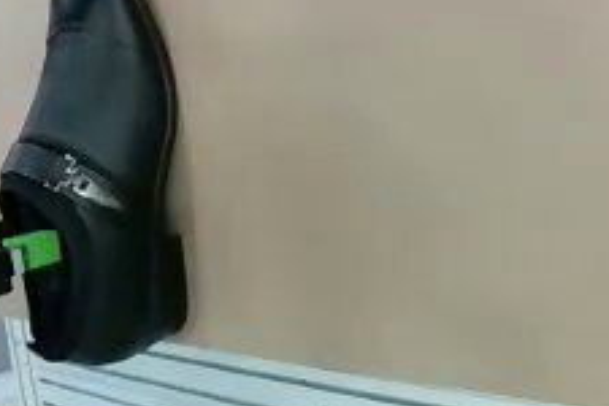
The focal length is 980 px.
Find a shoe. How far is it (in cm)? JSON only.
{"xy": [90, 155], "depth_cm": 58.2}
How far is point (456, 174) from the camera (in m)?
0.464
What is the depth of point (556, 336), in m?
0.447
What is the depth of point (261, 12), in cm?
52.7
